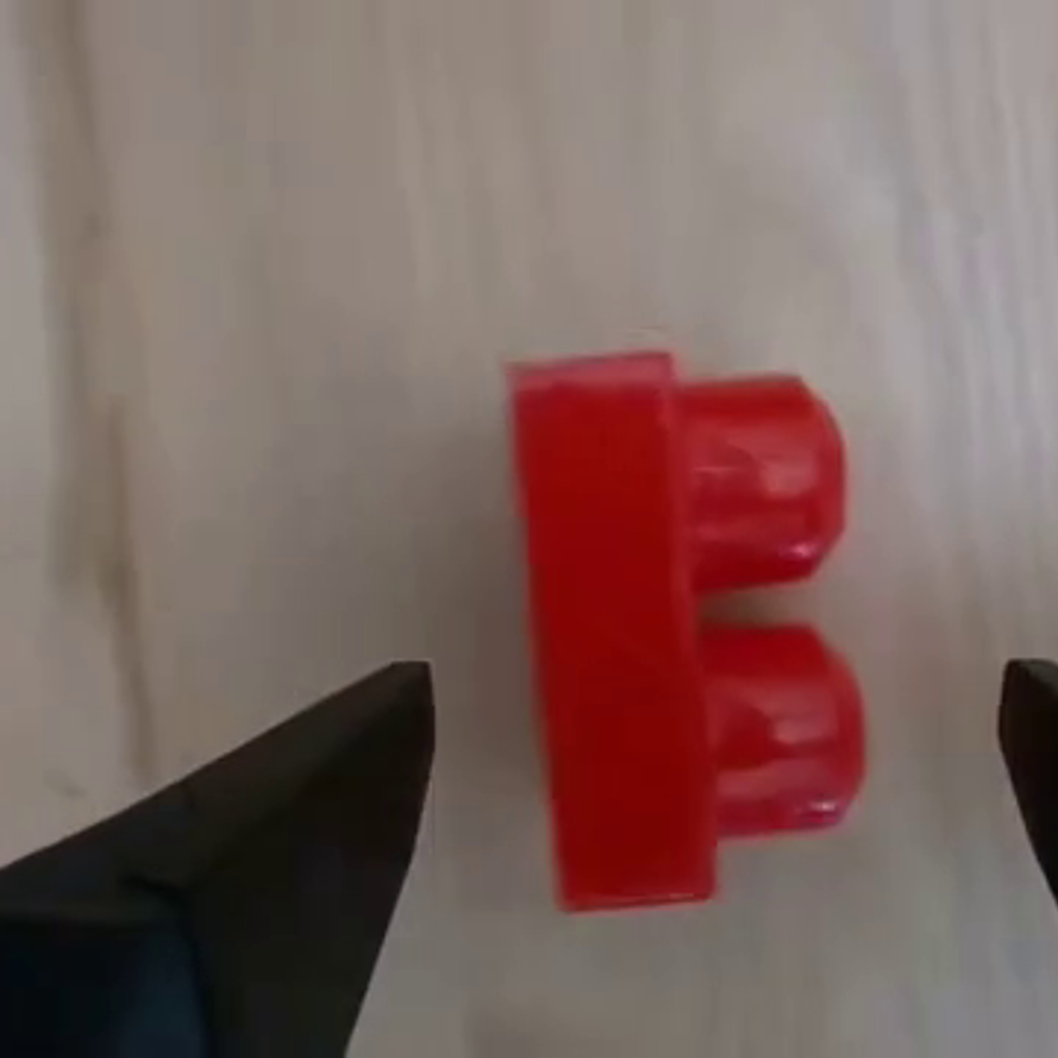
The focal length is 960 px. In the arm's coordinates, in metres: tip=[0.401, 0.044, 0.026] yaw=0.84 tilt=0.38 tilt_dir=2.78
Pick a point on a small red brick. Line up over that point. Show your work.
Small red brick: at (680, 627)
Spot straight below the gripper: (725, 695)
Error right in the picture ~ -0.005 m
Error up in the picture ~ 0.008 m
Picture right, in the arm's axes = (cos(yaw), sin(yaw)) = (cos(0.84), sin(0.84)) = (0.667, 0.745)
Picture up, in the arm's axes = (-sin(yaw), cos(yaw)) = (-0.745, 0.667)
Move = error right * picture right + error up * picture up = -0.005 * (0.667, 0.745) + 0.008 * (-0.745, 0.667) = (-0.009, 0.002) m
Target = tip + move = (0.401, 0.044) + (-0.009, 0.002) = (0.392, 0.046) m
Length of the move = sqrt((-0.009)**2 + 0.002**2) = 0.009 m
Lined up before the move (within 0.02 m)? 0.009 < 0.02, so yes
